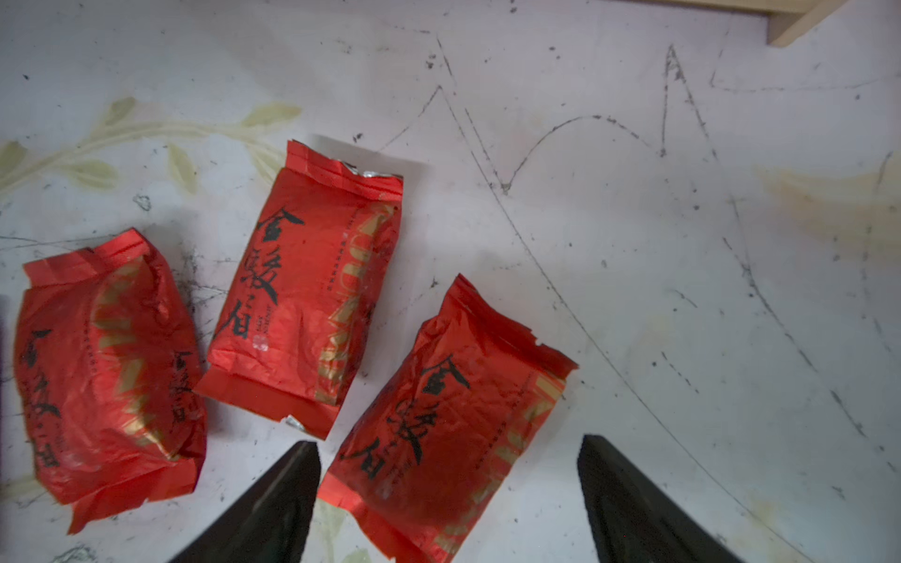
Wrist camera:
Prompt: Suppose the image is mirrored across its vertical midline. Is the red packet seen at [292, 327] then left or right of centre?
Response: Right.

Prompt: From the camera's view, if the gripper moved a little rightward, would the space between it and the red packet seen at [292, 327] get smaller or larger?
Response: Larger.

